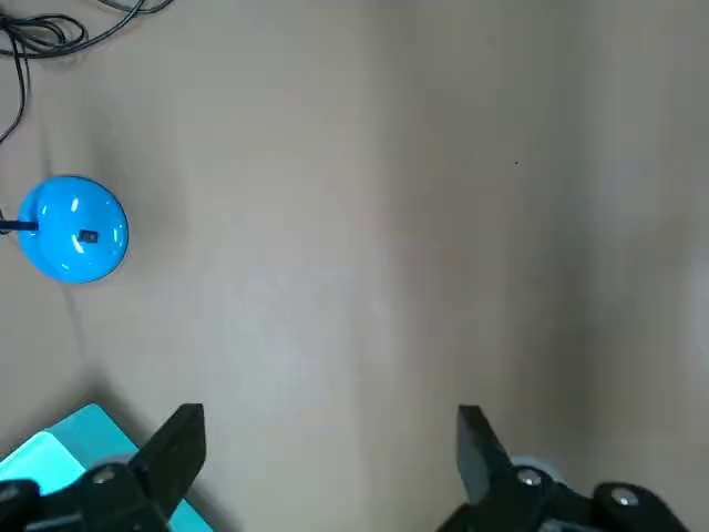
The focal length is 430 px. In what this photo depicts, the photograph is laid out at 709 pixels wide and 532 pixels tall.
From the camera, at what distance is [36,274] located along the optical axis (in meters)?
0.583

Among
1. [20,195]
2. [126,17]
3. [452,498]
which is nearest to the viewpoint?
[126,17]

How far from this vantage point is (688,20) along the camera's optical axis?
0.544 metres

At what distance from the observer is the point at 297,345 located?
600mm

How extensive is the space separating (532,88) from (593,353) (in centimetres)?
37.3

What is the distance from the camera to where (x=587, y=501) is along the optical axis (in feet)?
0.317

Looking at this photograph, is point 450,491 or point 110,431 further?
point 450,491

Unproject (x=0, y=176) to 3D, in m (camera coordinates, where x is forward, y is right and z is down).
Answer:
(0.565, -0.471, -0.126)

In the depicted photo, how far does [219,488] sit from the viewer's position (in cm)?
63.1

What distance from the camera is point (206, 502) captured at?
0.634 m

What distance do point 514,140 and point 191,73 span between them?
16.85 inches

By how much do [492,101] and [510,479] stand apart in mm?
551

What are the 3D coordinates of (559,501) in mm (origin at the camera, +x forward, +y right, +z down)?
(92, 44, 49)

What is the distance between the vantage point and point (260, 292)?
589mm

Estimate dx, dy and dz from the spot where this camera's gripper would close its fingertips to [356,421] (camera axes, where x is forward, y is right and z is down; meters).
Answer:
(0.461, 0.008, 0.164)

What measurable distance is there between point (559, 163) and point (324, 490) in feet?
1.866

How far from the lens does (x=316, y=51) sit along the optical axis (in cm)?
54.5

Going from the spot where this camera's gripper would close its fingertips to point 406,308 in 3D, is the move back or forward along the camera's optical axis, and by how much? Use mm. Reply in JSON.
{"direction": "forward", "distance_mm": 438}

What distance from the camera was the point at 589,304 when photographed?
1.950 feet

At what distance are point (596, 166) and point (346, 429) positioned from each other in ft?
1.638

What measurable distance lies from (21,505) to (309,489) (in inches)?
23.88

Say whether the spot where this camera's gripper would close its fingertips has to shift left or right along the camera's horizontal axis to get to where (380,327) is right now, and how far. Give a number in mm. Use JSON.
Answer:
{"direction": "right", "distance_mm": 42}

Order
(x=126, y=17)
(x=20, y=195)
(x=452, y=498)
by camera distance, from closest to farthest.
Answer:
(x=126, y=17)
(x=20, y=195)
(x=452, y=498)

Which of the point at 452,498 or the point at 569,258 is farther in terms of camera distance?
the point at 452,498

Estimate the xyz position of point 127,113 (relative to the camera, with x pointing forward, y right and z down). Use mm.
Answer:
(554, -297, -206)

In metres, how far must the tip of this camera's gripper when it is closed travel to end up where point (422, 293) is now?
0.447
